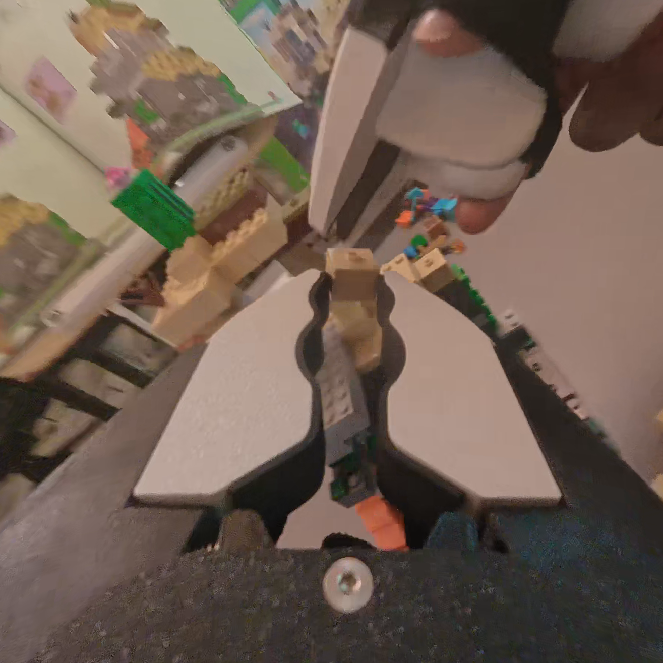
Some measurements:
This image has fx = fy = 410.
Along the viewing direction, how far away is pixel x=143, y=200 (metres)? I'd say 0.171 metres.
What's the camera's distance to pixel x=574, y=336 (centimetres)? 23.0 centimetres.
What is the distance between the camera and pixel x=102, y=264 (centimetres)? Close to 32.1 centimetres.
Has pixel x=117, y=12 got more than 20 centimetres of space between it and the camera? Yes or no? yes
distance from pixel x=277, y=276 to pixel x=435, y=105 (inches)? Around 5.2 inches, point to point.
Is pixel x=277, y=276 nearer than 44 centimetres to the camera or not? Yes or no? yes
